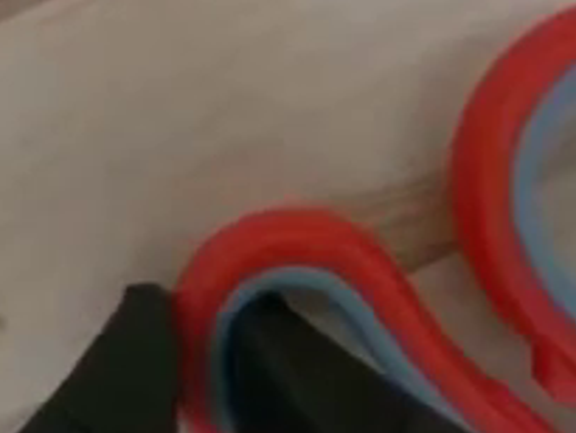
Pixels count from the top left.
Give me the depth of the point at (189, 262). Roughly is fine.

Roughly 4 in.

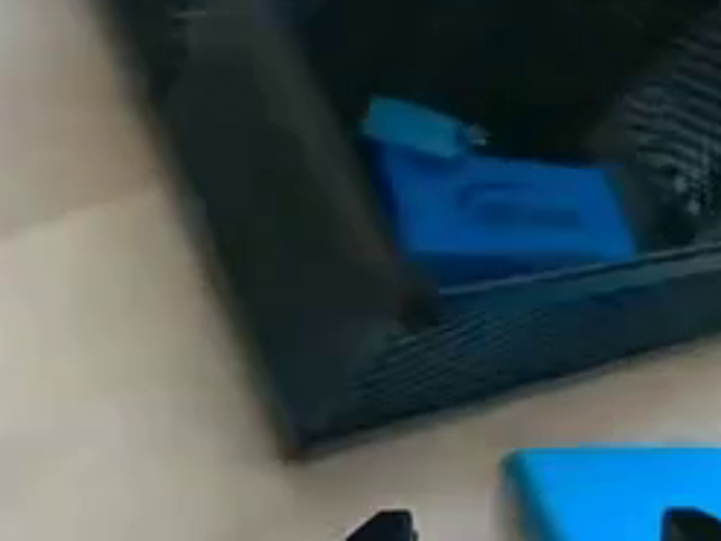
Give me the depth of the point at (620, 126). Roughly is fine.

Roughly 7 in.

